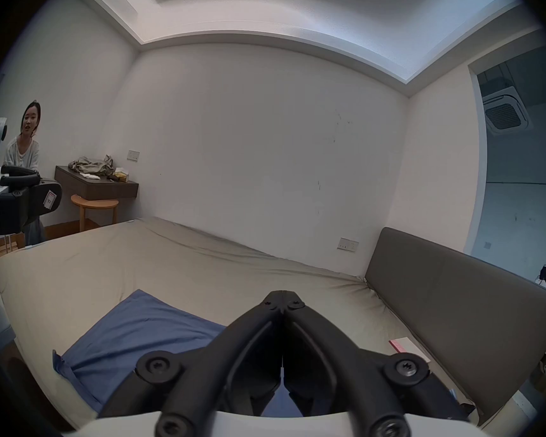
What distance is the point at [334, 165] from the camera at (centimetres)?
About 134.5 cm
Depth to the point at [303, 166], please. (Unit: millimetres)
About 1359 mm
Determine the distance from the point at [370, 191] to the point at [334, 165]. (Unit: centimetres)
About 38.0 cm
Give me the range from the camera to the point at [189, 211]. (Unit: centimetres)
About 145.0 cm
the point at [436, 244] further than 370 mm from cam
Yes
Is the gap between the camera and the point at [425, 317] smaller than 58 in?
Yes
